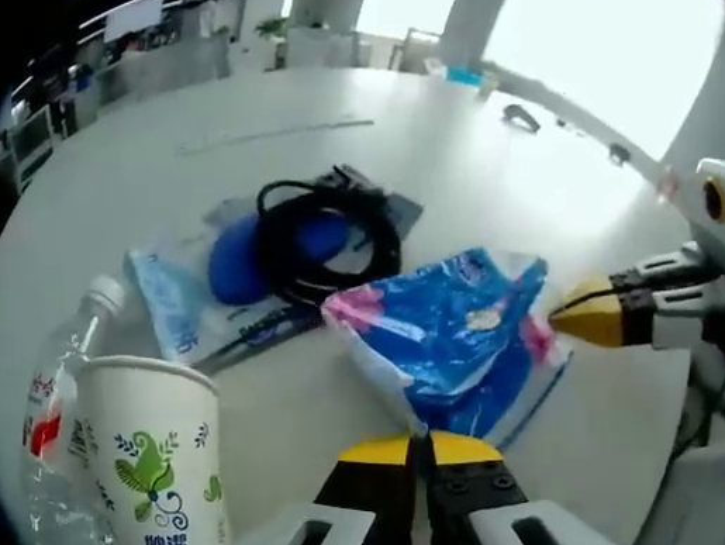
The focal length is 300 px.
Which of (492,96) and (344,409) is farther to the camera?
(492,96)

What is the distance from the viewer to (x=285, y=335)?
17.0cm

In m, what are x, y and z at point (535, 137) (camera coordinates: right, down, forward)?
(0.456, -0.392, 0.666)

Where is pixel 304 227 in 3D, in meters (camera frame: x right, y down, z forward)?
(-0.043, -0.034, 0.219)

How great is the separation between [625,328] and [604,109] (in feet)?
7.749

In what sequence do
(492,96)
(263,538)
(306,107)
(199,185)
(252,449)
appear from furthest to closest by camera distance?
(492,96)
(306,107)
(199,185)
(252,449)
(263,538)

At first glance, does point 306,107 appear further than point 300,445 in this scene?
Yes

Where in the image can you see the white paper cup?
(151,487)

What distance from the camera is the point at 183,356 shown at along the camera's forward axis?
5.46 inches

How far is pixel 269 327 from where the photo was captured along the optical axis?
0.549 feet

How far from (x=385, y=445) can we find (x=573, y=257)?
310mm

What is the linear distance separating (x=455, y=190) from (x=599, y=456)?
0.302 metres

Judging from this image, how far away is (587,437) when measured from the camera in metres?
0.137

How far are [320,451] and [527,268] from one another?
15.6 centimetres

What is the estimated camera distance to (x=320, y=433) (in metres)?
0.136

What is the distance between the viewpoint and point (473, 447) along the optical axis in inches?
3.22

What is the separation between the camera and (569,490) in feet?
0.367

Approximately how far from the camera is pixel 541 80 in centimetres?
173.3
